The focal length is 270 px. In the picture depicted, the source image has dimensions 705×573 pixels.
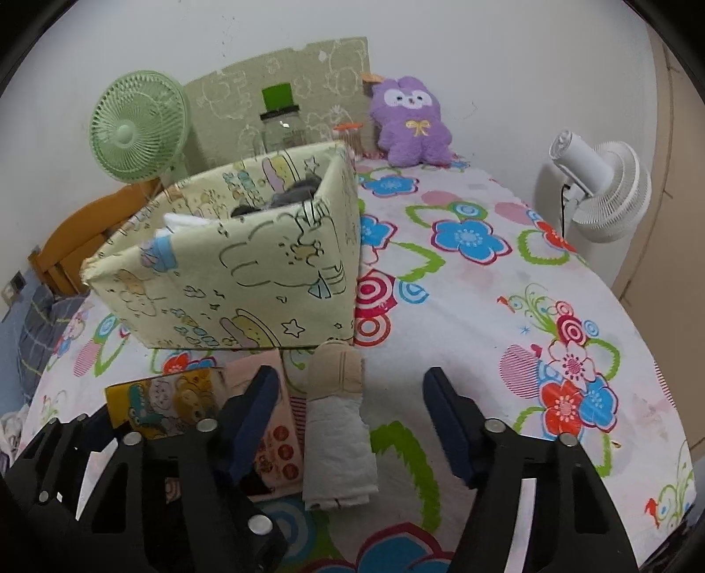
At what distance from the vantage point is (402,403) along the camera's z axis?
0.14m

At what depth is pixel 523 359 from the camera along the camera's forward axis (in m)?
0.14

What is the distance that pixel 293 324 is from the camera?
6.18 inches

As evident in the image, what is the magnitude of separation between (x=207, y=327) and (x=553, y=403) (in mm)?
223

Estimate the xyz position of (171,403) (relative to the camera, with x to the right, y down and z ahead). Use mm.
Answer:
(-85, 48, 102)

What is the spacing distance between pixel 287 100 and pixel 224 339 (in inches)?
16.39

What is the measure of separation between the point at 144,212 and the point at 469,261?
0.30m

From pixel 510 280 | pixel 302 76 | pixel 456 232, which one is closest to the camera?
pixel 510 280

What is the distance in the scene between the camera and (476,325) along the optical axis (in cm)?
17.1

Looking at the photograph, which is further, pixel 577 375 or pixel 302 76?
pixel 302 76

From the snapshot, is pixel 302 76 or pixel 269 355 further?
pixel 302 76

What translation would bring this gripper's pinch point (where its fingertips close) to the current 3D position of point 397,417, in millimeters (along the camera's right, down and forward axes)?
(24, 26, 7)

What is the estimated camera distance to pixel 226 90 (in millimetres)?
414

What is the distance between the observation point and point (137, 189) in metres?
0.49

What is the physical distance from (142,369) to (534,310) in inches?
12.83

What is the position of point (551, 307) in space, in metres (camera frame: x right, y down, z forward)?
(0.155, 0.004, 0.168)

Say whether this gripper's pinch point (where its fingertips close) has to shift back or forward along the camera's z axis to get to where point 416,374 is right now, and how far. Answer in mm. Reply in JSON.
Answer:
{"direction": "forward", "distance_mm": 24}

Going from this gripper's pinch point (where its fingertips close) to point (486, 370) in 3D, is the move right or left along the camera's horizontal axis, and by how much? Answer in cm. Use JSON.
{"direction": "right", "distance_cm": 8.1}

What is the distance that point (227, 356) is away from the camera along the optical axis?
7.15 inches

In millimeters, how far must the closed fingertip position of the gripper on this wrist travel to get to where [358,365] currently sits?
11

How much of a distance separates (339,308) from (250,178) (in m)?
0.18

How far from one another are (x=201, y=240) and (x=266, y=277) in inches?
1.50

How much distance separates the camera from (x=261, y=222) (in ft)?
0.36

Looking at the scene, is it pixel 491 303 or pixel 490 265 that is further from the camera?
pixel 490 265

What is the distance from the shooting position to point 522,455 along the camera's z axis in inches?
2.24

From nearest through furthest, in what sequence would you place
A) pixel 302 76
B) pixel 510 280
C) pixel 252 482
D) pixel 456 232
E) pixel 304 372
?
pixel 252 482 → pixel 304 372 → pixel 510 280 → pixel 456 232 → pixel 302 76

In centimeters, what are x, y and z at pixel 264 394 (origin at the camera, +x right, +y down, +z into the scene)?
(-3.3, 3.5, 9.5)
